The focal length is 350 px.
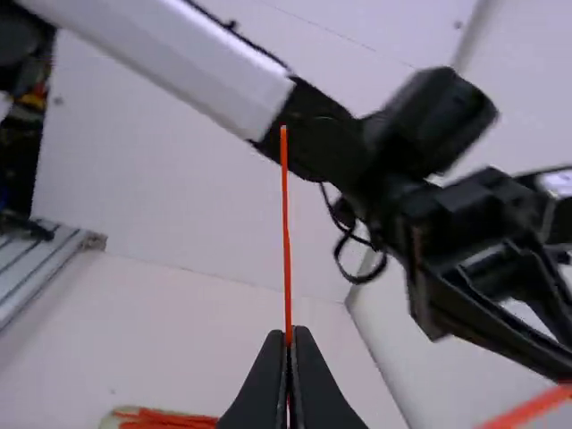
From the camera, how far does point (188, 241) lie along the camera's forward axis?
0.812 metres

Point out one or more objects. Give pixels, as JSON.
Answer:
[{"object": "strap", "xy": [284, 232]}]

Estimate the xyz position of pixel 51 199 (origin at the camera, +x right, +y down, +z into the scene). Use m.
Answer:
(-0.497, -0.040, 0.731)

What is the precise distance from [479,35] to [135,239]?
2.851 ft

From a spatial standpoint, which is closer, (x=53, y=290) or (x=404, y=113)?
(x=404, y=113)

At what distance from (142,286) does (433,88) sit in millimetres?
662

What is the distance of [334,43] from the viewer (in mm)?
711

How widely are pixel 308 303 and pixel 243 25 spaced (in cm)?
64.4

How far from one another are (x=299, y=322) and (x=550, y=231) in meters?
0.646

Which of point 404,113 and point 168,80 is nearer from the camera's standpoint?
point 168,80

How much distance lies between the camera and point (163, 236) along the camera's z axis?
798 millimetres

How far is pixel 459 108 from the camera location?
0.792 feet

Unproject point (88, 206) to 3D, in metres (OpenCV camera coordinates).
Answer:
(-0.428, -0.027, 0.748)

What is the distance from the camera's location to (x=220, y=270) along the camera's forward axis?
2.789 ft

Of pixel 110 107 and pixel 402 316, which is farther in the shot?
pixel 402 316

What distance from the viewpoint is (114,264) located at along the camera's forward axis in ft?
2.475

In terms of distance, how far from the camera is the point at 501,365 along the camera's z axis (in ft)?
1.674

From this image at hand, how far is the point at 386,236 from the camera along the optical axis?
9.22 inches
